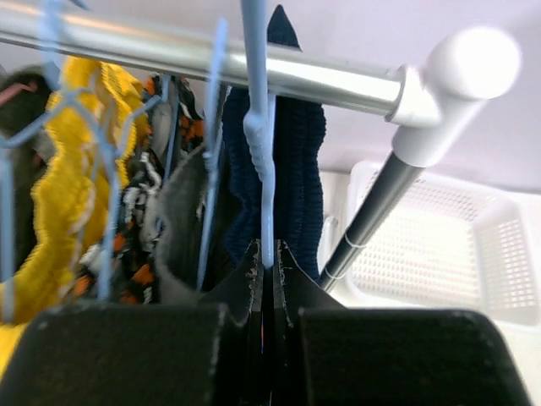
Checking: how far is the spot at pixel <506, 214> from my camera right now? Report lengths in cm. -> 63.8 cm
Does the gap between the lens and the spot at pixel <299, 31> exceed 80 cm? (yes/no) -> No
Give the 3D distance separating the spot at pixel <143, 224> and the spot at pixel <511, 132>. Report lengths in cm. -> 65.2 cm
